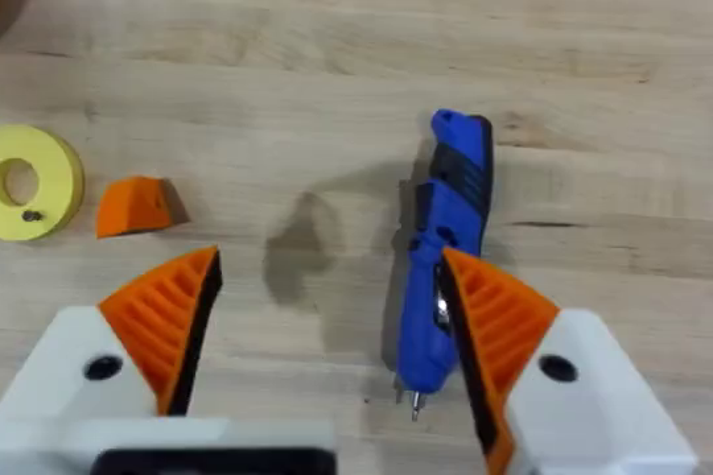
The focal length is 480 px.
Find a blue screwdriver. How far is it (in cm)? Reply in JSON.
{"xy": [453, 197], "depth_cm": 34.3}
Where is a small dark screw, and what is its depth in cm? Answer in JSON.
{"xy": [31, 217], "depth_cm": 36.3}
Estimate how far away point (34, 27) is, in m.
0.376
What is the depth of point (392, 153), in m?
0.379
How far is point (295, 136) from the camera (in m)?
0.379
